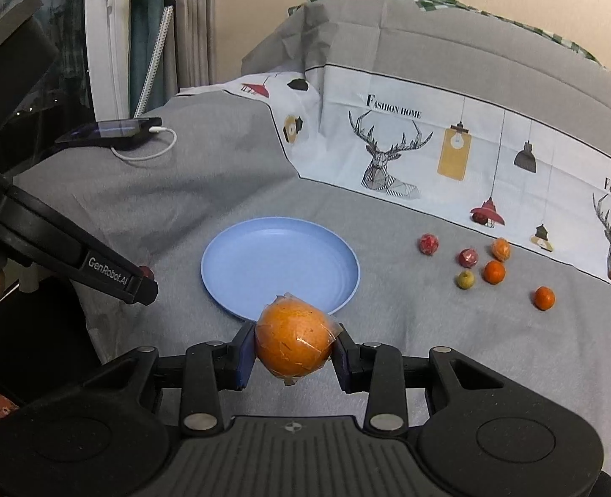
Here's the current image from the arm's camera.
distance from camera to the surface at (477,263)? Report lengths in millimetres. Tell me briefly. From where the picture was taken, the surface at (477,263) is about 471 millimetres away.
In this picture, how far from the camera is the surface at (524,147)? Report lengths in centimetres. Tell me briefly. The surface at (524,147) appears at a camera distance of 55.0 centimetres.
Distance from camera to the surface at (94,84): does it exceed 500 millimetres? yes
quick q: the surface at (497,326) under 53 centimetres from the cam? yes
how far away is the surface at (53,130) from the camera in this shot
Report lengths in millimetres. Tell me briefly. The surface at (53,130) lies at roughly 1218 millimetres from the camera.
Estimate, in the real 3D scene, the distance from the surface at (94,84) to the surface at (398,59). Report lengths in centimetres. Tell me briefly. The distance separating the surface at (94,84) and the surface at (398,59) is roughly 99.1 centimetres.
